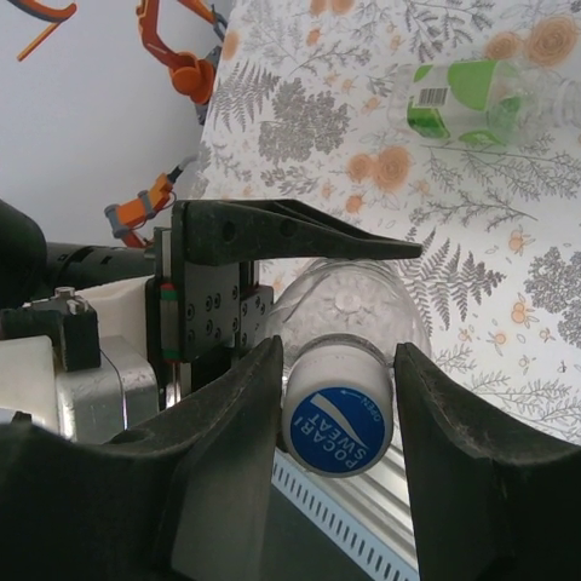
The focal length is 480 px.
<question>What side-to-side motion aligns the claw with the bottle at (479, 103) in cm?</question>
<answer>10.3 cm to the right</answer>
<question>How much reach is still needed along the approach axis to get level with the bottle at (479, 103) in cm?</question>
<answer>around 25.7 cm</answer>
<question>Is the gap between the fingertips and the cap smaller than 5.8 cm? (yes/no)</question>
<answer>yes</answer>
